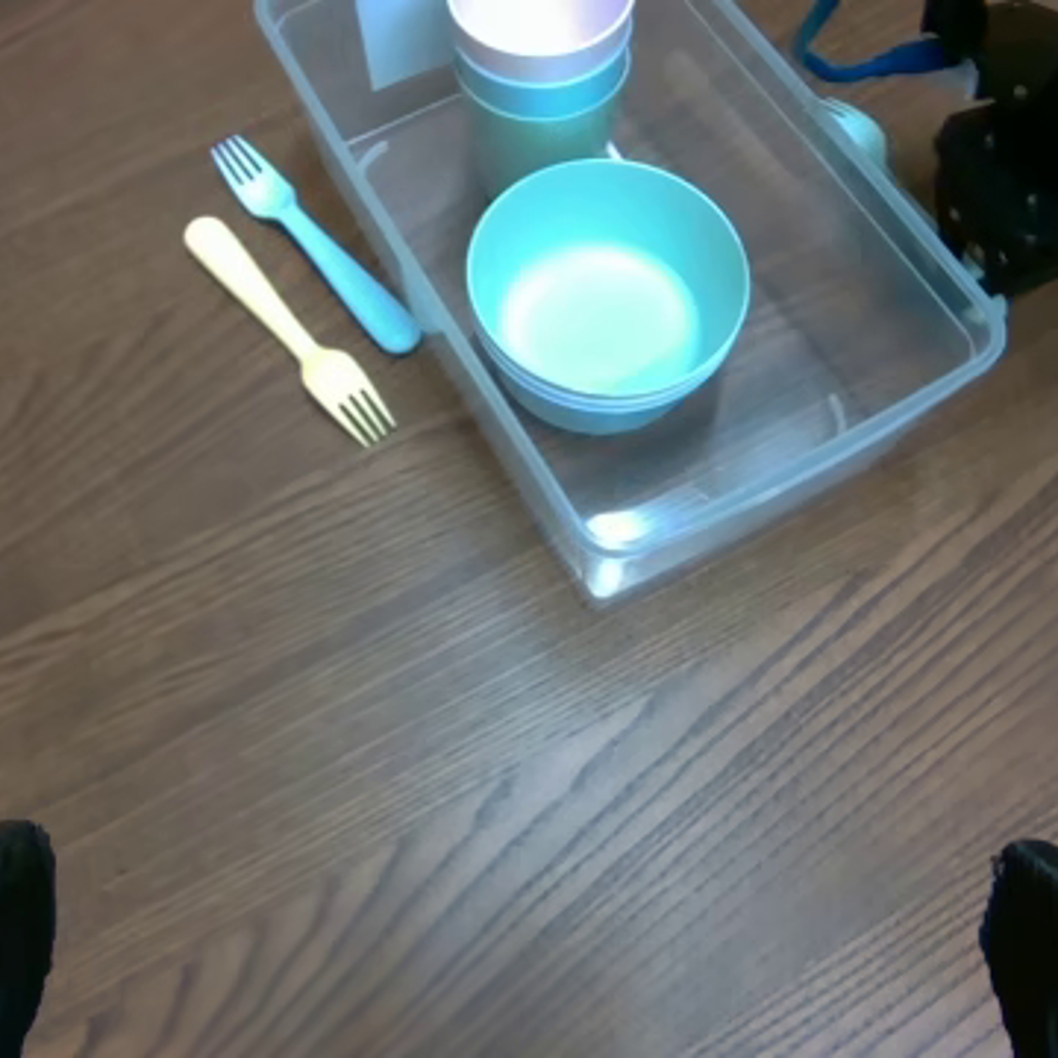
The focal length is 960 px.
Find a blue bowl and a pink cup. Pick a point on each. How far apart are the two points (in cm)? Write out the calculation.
Blue bowl: at (609, 263), depth ≈ 45.6 cm
Pink cup: at (542, 42), depth ≈ 37.7 cm
Offset across the image ≈ 7.4 cm
Depth offset = 45.6 − 37.7 = 7.9 cm
Distance = √(offset across the image² + depth offset²) = √(7.4² + 7.9²) = 10.8 cm
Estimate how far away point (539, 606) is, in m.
0.418
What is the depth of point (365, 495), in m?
0.439
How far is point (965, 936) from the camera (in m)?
0.369
